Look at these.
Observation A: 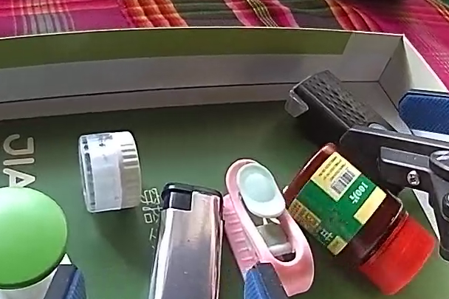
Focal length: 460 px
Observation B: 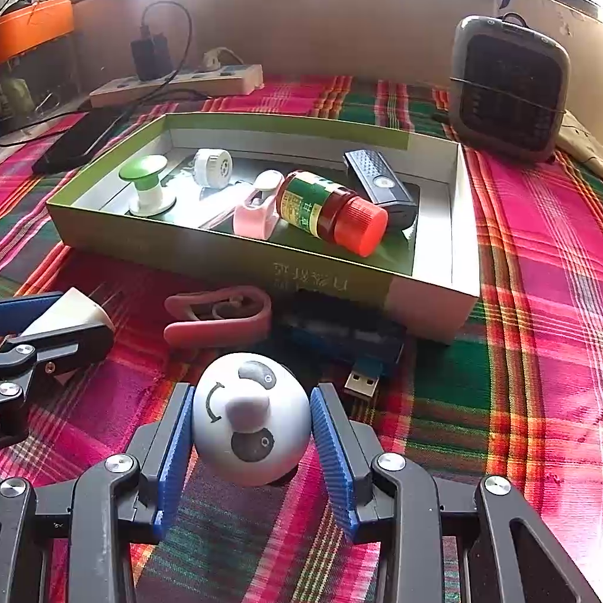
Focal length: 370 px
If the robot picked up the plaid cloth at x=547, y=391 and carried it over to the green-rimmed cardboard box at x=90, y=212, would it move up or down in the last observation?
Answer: up
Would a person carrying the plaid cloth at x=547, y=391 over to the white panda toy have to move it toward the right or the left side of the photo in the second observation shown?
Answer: left
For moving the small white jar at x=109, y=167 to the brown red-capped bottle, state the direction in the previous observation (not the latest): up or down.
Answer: down
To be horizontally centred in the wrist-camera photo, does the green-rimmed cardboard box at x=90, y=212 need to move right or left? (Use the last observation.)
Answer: right
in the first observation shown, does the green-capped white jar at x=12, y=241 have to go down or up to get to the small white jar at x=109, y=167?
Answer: up
